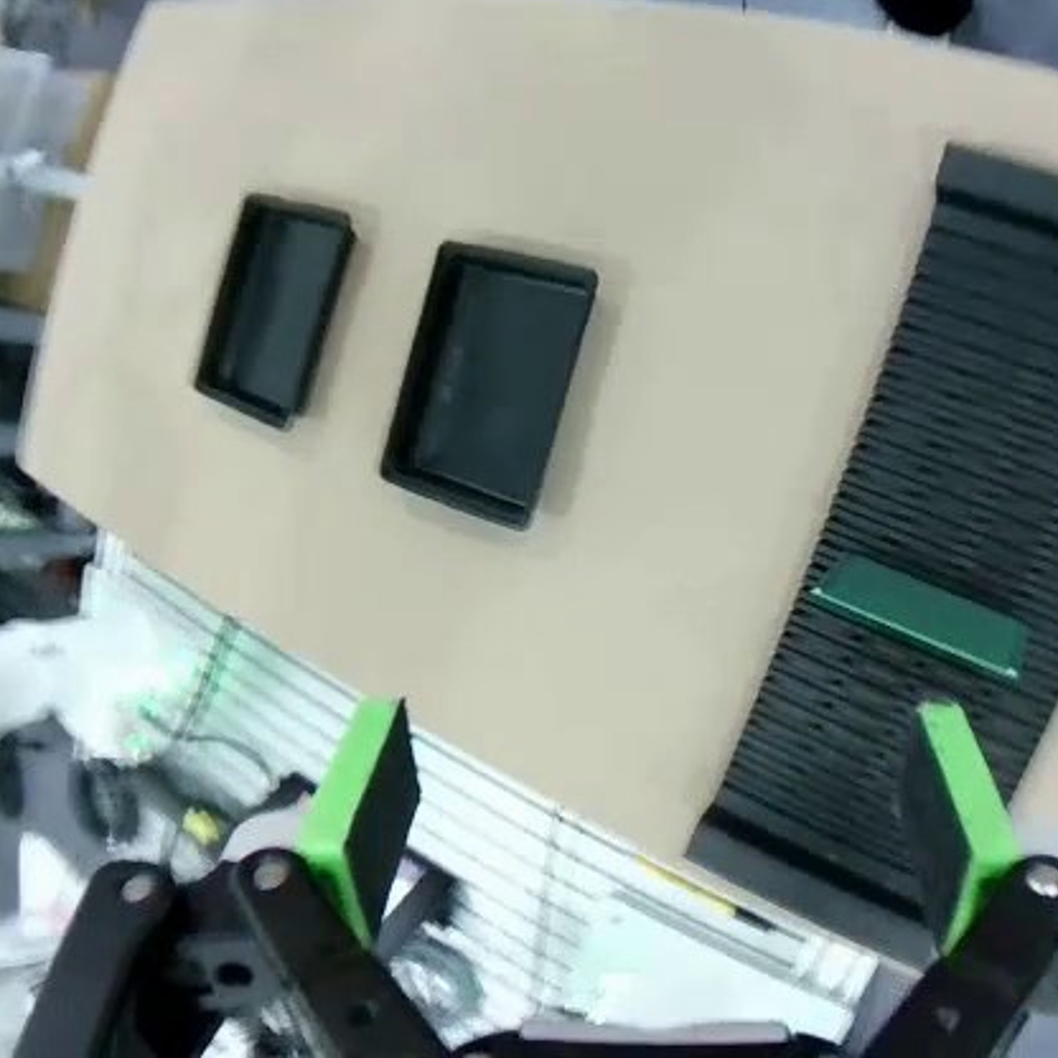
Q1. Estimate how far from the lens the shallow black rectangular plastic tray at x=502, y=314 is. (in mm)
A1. About 672 mm.

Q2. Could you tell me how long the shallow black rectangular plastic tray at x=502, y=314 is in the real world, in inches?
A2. Somewhere around 7.4 in.

